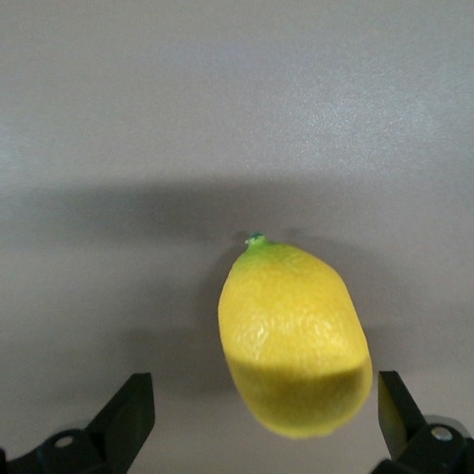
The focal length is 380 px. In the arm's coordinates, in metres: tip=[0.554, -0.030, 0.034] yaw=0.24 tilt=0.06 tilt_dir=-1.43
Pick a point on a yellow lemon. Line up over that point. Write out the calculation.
Yellow lemon: at (289, 341)
Where the gripper would land: (266, 377)
Error right in the image ≈ 0.010 m
Error up in the image ≈ 0.024 m
Image right, in the arm's axes = (cos(yaw), sin(yaw)) = (cos(0.24), sin(0.24)) = (0.971, 0.238)
Image up, in the arm's axes = (-sin(yaw), cos(yaw)) = (-0.238, 0.971)
Move = error right · image right + error up · image up = 0.010 · (0.971, 0.238) + 0.024 · (-0.238, 0.971) = (0.004, 0.026) m
New position = tip + move = (0.554, -0.030) + (0.004, 0.026) = (0.558, -0.004) m
Distance to move = √(0.004² + 0.026²) = 0.026 m
Lined up before the move (within 0.02 m)? 0.026 ≥ 0.02, so no
